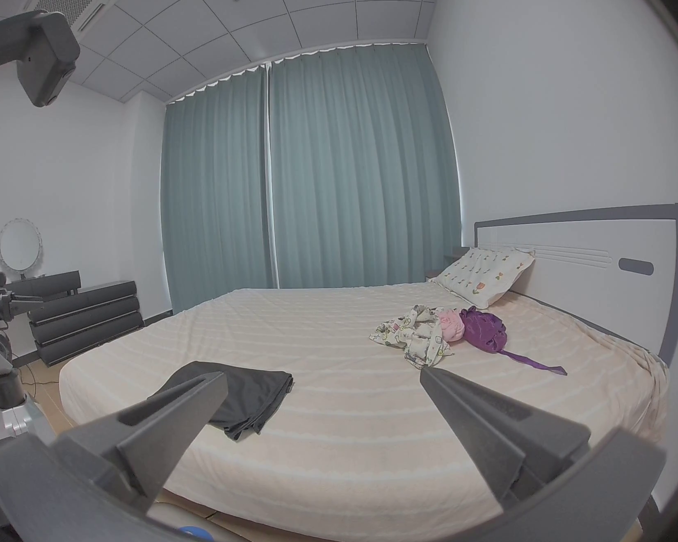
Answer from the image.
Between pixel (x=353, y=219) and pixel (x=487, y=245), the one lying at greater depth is pixel (x=353, y=219).
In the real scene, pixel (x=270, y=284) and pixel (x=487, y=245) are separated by 1.92 m, point to point.
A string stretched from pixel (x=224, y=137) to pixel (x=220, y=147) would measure 0.13 m.
